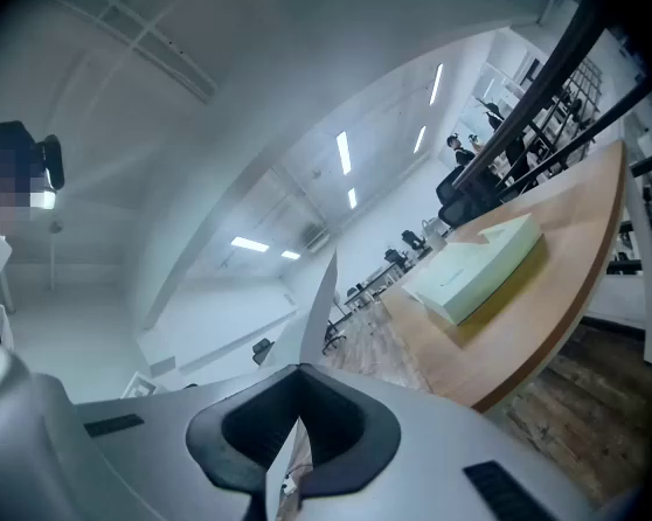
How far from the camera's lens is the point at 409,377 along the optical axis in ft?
4.157

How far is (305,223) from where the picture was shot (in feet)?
16.710

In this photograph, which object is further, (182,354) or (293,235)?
(293,235)

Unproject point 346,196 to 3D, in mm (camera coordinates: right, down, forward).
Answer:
(630, -1910, 5210)

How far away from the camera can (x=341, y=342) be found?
3641 millimetres

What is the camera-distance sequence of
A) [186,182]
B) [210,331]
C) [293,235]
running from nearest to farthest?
[186,182], [210,331], [293,235]

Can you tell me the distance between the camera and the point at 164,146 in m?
1.315

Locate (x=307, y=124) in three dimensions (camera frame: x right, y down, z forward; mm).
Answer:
(-127, -1192, 1347)

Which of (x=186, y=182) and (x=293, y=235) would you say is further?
(x=293, y=235)

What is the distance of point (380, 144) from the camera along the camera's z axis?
13.451ft

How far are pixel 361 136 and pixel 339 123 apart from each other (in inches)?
30.56

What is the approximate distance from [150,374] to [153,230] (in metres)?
1.923

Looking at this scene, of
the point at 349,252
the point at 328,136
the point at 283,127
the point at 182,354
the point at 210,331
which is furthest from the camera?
the point at 349,252

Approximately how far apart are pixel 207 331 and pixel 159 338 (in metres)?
0.993

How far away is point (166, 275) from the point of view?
57.62 inches

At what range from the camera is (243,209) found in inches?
124.29

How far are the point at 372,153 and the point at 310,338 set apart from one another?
5.137 m

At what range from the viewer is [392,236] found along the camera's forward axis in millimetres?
5655

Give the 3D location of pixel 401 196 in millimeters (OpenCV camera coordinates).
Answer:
(2570, -2167, 5743)

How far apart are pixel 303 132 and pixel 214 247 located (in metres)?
2.987

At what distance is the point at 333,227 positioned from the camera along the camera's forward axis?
6.055 m

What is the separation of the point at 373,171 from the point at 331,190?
4.888 feet

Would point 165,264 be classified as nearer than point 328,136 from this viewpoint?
Yes
